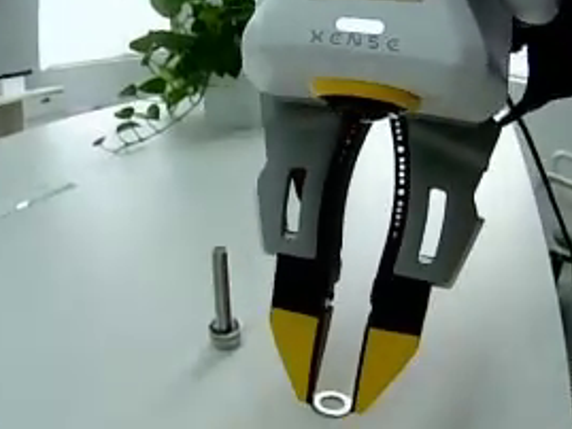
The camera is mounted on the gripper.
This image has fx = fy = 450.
Q: What's the depth to the point at column 73, row 387? No need to be exact. Answer in a sentence.
A: The estimated depth of the point at column 73, row 387 from the camera is 21 centimeters.
Q: I want to know how far the washer at column 332, row 402 is from the camera. No need to be exact. Answer in a sentence.
A: From the viewpoint of this photo, the washer at column 332, row 402 is 19 centimeters away.
Q: does the point at column 198, row 18 exceed 40 centimeters in distance from the camera
Answer yes or no.
A: yes
Q: I'd like to know which is nearer the camera: the point at column 207, row 79 or the small upright bolt at column 226, row 296. Answer in a sentence.
A: Of the point at column 207, row 79 and the small upright bolt at column 226, row 296, nearest the camera position is the small upright bolt at column 226, row 296.
Q: Estimate the distance between the camera and the point at column 407, row 221. No need to be exact. Answer in a sentence.
A: The distance from the camera to the point at column 407, row 221 is 16 centimeters.
Q: Depth difference? the point at column 234, row 49 vs. the point at column 441, row 364. No need to be exact. Answer in a sentence.
A: The depth of the point at column 234, row 49 minus the depth of the point at column 441, row 364 comes out to 57 centimeters.
